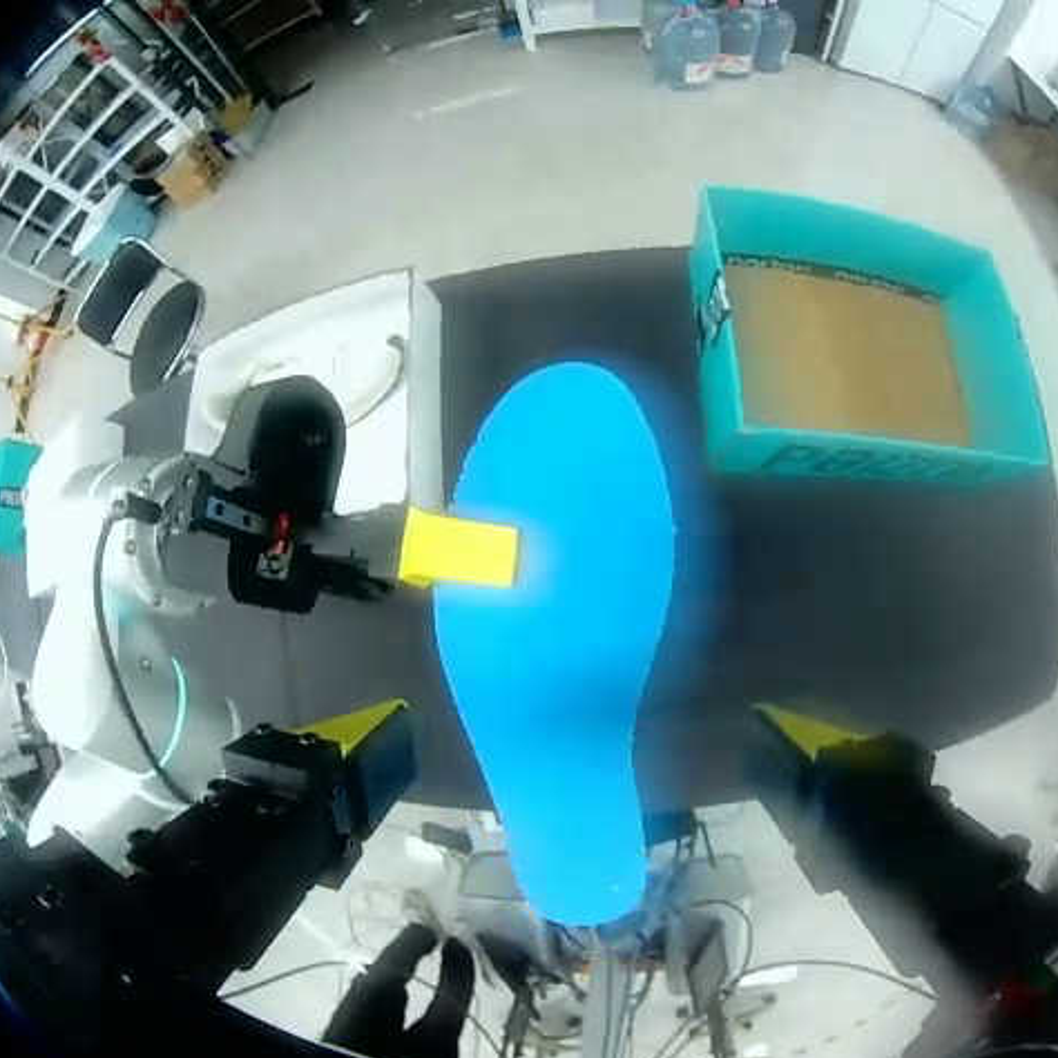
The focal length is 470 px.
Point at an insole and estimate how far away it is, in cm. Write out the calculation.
Pixel: (547, 657)
Edge pixels: (437, 630), (652, 651)
Apparent size = sqrt((652 - 437)**2 + (651 - 630)**2) = 216 px
Actual size ~ 8.0 cm
Distance from the camera = focal length * actual size / apparent size = 470 * 8.0 / 216 = 17.4 cm
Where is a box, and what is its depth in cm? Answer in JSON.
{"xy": [860, 340], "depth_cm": 49.9}
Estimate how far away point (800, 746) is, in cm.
8.2
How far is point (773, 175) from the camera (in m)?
1.297
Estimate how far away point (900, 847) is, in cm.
4.8
